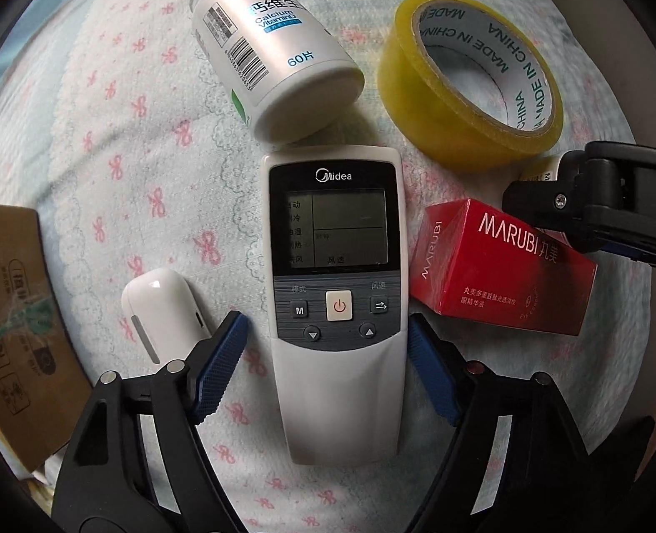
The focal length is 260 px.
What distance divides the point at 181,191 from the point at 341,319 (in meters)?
0.094

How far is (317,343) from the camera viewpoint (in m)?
0.101

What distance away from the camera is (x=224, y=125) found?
103 millimetres

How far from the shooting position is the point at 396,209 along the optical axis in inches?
3.85

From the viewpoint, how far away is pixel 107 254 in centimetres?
10.7

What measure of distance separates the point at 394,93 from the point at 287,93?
0.171 feet

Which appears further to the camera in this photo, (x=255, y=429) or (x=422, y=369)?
(x=255, y=429)

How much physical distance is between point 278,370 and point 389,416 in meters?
0.058

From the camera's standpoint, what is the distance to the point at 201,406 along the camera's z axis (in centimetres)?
6.4

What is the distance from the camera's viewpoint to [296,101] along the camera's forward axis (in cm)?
7.2

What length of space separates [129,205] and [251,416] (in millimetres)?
133

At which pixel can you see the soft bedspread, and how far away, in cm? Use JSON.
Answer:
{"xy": [118, 169], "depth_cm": 10.1}

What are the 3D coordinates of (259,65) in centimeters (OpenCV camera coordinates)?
(-2.3, -6.6, 6.4)

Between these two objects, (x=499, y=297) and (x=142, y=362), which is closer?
(x=499, y=297)

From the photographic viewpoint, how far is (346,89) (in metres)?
0.078

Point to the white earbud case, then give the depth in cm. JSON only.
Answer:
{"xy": [164, 313], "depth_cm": 9.6}

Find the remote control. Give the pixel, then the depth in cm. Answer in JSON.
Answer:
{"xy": [337, 303], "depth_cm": 9.9}

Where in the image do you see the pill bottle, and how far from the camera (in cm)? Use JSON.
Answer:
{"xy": [273, 65], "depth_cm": 6.3}

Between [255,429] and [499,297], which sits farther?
[255,429]

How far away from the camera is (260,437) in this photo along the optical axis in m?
0.121

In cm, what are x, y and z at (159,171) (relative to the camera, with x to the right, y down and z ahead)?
(-8.5, -4.7, 10.3)
